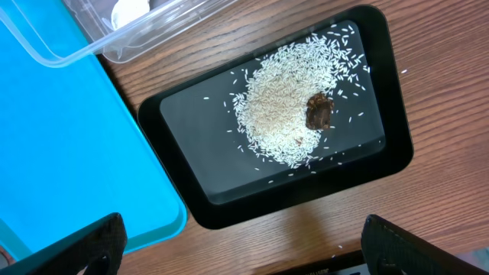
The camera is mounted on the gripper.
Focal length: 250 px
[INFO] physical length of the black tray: 28.4 centimeters.
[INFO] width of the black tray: 19.6 centimeters.
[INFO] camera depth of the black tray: 31.3 centimeters.
